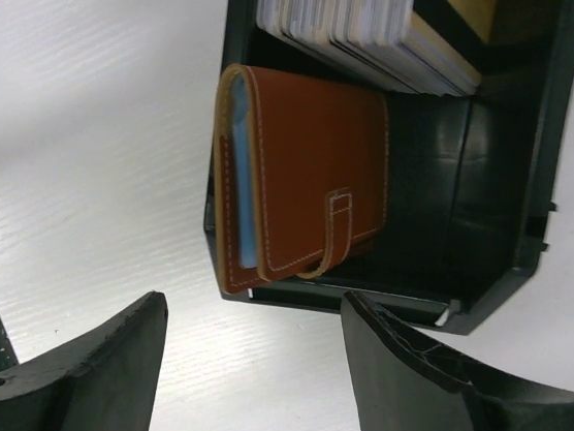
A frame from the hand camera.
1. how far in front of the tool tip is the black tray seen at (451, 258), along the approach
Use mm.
56 millimetres from the fingertips.
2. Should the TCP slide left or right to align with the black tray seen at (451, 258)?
That's right.
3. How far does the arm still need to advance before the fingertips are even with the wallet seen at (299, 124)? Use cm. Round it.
Something like 6 centimetres.
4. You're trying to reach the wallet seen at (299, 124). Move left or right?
Easy: right.
